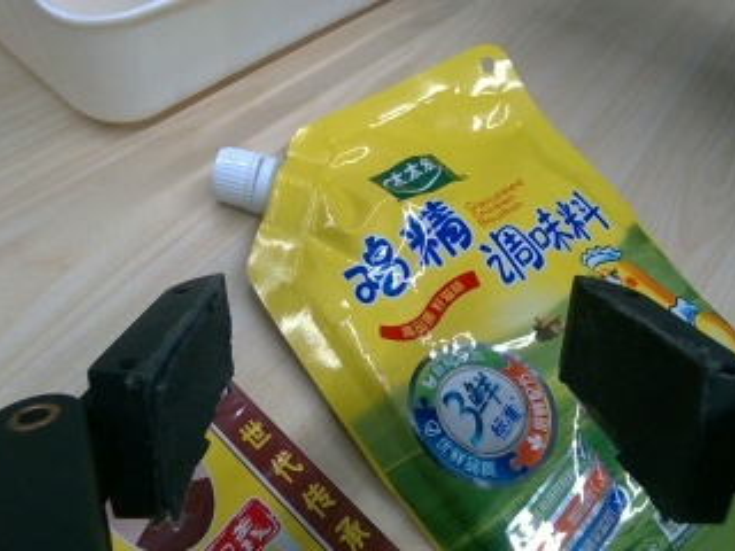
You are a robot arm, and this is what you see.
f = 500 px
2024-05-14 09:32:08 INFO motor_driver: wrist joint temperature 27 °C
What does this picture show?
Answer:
It shows a yellow and green pouch of chicken bouillon seasoning lying on a wooden surface, with black gripper jaws in front of it.
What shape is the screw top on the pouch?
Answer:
It is a short cylinder with ridged sides.
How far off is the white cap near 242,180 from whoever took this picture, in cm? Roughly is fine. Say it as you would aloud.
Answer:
Seventeen centimetres.
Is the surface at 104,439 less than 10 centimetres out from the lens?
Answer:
Yes.
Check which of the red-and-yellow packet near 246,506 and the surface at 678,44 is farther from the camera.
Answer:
The surface at 678,44.
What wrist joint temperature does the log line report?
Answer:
27 °C
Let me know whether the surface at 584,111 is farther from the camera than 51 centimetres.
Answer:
No.
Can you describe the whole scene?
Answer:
A shiny yellow and green seasoning pouch with Chinese writing lies on a light wood-grain surface, next to a partly hidden yellow and dark red package. A white container sits at the upper left. Black gripper jaws reach in from the left and right sides.
